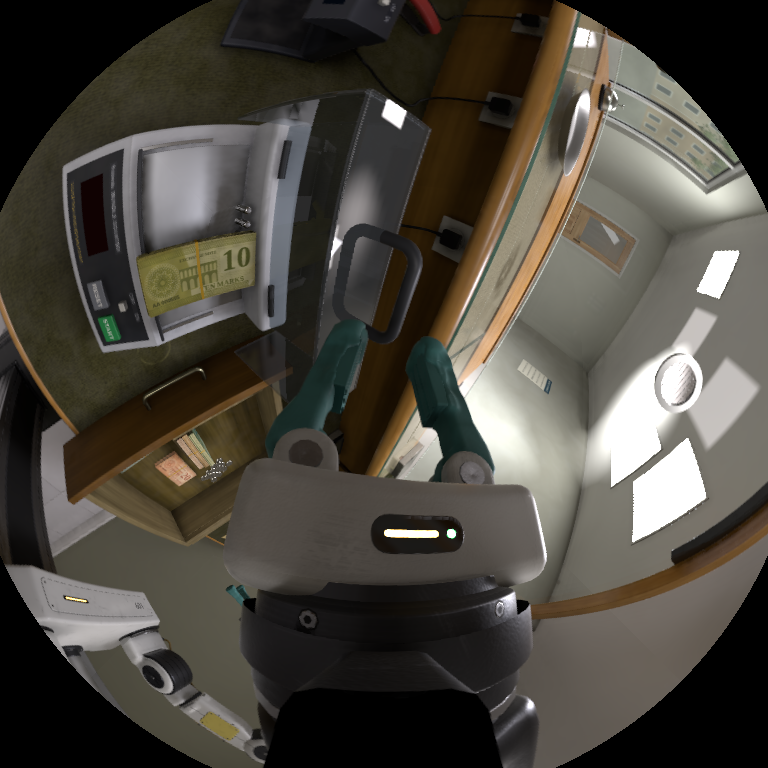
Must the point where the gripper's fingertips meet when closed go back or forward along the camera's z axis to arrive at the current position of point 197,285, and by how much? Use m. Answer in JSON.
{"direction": "forward", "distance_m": 0.072}

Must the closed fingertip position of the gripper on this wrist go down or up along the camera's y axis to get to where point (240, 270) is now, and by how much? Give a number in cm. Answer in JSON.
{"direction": "up", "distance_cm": 10.3}

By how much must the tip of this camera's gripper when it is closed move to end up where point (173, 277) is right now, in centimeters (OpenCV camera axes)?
(-20.2, -8.4, 4.6)

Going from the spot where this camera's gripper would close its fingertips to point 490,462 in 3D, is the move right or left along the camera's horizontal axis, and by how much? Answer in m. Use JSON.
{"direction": "right", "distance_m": 0.035}

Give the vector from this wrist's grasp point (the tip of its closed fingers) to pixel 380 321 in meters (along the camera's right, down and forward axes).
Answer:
(-0.012, -0.157, 0.571)

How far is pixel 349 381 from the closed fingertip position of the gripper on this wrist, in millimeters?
38

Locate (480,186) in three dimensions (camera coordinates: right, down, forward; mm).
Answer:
(188, -384, 363)

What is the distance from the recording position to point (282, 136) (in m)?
0.137

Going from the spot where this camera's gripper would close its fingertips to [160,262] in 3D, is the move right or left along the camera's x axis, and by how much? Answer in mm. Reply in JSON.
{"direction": "left", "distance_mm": 205}

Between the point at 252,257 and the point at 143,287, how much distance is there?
120 mm

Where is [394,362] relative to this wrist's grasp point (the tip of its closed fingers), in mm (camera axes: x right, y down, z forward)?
(28, -44, 601)

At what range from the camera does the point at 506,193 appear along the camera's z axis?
20.4 cm

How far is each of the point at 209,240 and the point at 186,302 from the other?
0.222 feet

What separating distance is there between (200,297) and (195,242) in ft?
0.198

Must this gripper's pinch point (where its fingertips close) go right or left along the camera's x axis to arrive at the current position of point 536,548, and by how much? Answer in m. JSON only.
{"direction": "right", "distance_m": 0.034}

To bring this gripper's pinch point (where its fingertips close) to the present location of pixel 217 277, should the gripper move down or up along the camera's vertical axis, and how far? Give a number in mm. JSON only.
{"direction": "up", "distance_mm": 92}

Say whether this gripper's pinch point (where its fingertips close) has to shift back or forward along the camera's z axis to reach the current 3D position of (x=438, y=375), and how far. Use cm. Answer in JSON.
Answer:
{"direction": "back", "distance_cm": 1.8}

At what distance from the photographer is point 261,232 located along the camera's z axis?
203 millimetres

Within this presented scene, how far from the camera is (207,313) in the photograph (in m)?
0.259

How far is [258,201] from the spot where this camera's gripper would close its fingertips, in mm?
216
